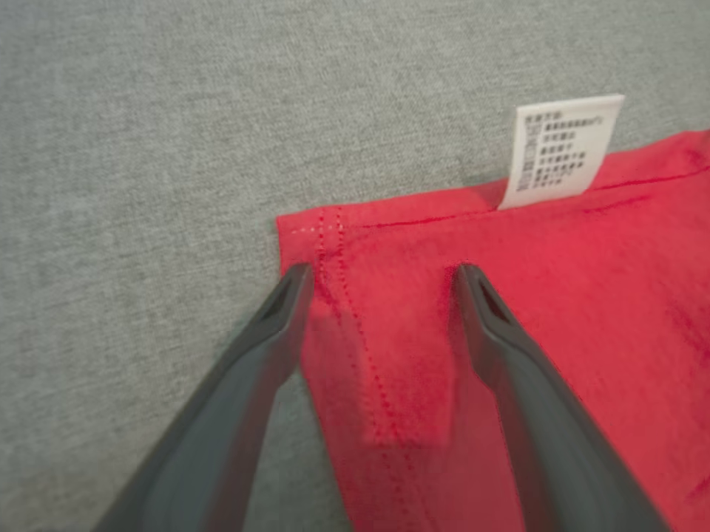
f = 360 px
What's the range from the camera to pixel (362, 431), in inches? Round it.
4 in.
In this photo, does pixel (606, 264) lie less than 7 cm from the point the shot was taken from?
No.
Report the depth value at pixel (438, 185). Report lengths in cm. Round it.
11 cm.
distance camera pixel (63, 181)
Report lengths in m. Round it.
0.10 m.
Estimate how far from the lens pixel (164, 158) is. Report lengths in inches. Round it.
4 in.
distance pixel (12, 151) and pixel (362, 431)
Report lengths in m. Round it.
0.12 m.
